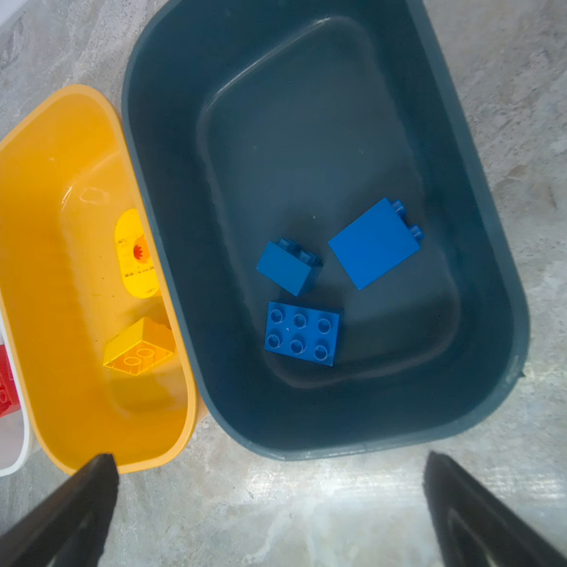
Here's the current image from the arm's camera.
> Suppose a grasp at the current spot misses the blue cube brick located at (377, 243). Seen from the camera, which side of the empty grasp is the blue cube brick located at (377, 243) on, right or left?
right
> Someone directly behind the camera, looking where it looks, wants to face the yellow tub located at (60, 186). Should they turn left or right?
left
